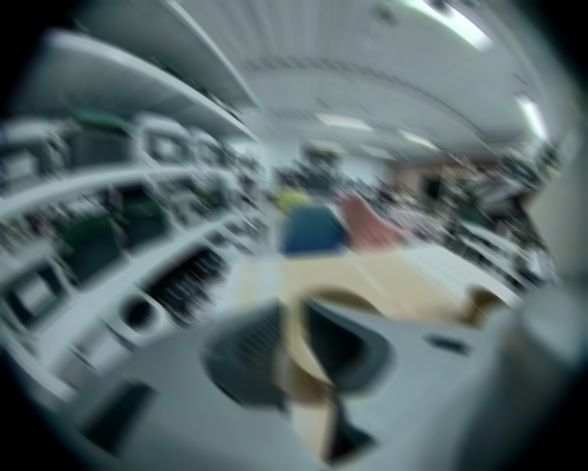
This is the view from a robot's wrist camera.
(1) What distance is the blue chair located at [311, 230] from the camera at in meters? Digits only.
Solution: 0.76
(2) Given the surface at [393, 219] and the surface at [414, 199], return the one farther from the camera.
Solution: surface at [414, 199]
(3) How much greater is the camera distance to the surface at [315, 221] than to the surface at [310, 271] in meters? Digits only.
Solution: 0.48
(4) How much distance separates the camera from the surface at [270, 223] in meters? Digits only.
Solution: 2.89
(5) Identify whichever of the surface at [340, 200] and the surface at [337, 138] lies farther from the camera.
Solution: surface at [337, 138]
